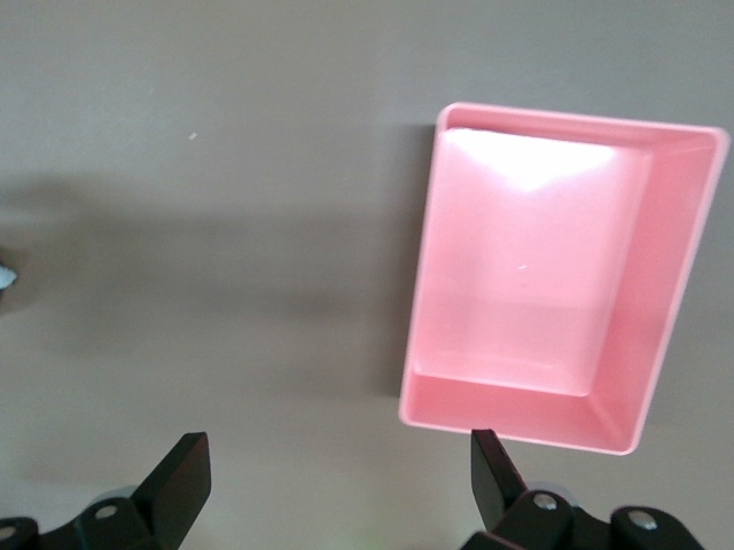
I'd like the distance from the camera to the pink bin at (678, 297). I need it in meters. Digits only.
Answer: 0.408
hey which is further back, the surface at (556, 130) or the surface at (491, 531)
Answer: surface at (556, 130)
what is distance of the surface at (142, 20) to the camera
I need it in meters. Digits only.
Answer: 0.483
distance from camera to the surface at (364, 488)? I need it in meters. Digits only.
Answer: 0.606
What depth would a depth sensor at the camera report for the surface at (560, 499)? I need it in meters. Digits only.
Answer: 0.104
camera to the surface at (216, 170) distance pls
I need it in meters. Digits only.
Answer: 0.517
